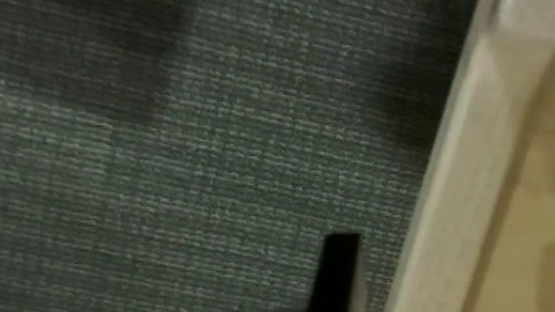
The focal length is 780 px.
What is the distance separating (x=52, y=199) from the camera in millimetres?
973

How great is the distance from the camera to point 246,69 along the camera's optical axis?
2.992 feet

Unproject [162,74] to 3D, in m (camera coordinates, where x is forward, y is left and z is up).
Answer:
(0.923, 0.124, 0.091)

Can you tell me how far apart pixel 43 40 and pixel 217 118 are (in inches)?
7.89

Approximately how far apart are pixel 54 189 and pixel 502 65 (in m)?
0.841

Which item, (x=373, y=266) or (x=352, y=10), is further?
(x=373, y=266)

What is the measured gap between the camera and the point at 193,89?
924 millimetres

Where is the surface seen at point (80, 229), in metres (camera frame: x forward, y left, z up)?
(0.979, 0.224, -0.087)

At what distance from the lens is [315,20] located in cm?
89.0

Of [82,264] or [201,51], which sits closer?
[201,51]

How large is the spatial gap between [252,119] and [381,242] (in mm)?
212

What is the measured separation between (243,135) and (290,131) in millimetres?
54

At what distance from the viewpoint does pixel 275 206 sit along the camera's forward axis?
949 mm

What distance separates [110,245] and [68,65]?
0.213m

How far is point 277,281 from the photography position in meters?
0.972

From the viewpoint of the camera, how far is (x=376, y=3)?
0.878m

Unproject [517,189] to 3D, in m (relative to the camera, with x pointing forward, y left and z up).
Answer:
(0.204, -0.064, -0.009)

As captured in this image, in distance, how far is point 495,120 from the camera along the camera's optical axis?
19.7cm

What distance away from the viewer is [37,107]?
37.26 inches

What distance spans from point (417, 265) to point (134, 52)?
2.454 ft
